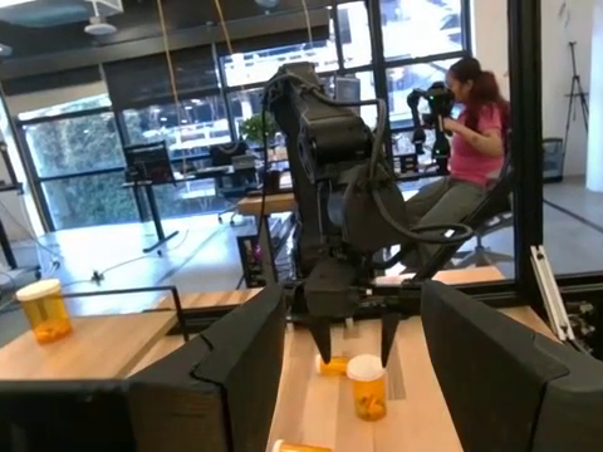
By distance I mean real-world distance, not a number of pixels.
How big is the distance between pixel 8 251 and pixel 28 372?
4465 mm

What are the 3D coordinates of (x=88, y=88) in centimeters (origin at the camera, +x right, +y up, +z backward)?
(-234.6, 151.8, -454.9)

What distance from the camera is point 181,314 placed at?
530mm

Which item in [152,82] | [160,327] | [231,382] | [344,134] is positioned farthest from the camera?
[152,82]

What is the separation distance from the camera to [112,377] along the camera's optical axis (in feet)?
1.293

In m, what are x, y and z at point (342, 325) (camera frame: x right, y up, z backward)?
(0.074, -0.179, -0.724)

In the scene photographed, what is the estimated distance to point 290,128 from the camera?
64.1 cm

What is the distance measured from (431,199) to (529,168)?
1.682 meters

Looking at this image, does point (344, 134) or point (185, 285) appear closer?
point (344, 134)

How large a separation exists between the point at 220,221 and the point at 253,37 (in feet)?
6.529

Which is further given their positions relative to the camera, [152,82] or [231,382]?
[152,82]

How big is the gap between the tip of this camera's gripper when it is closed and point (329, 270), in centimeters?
32.0

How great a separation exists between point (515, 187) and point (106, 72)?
4.865 meters

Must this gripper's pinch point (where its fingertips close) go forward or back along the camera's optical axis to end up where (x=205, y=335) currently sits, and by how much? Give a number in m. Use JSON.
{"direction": "back", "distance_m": 0.035}

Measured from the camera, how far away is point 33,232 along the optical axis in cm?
455.8

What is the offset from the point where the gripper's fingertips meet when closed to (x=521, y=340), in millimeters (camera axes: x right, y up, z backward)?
(25, 0, 40)

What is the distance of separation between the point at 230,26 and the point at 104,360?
4.474 metres

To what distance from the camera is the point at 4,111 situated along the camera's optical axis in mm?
4522

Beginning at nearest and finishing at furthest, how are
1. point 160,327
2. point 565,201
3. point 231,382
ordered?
point 231,382 < point 160,327 < point 565,201

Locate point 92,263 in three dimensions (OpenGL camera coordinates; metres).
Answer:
(-2.042, -0.363, -4.022)

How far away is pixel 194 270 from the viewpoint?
11.365 feet

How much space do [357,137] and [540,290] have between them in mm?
438

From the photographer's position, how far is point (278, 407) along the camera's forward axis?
0.539m

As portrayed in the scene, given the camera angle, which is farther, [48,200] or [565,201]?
[48,200]

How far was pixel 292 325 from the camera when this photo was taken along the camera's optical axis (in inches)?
29.59

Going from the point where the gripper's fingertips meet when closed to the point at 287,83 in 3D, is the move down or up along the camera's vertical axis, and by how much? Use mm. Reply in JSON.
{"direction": "up", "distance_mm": 221}

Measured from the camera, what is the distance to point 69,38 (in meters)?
4.474
